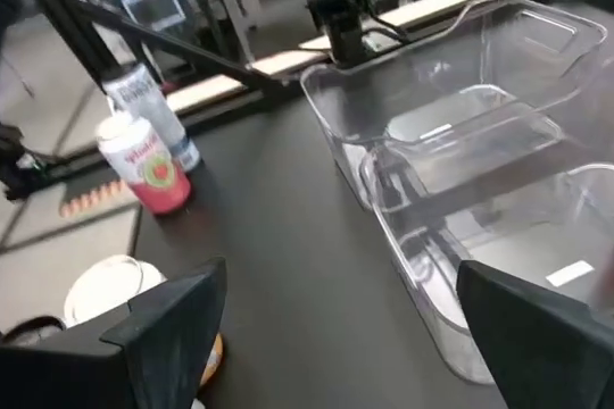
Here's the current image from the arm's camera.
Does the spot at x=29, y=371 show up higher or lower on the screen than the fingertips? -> lower
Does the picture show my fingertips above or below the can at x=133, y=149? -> below
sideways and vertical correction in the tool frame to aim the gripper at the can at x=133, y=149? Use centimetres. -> 21.7 cm to the left; 3.4 cm down
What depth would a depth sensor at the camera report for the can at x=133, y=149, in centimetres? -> approximately 43.2 cm
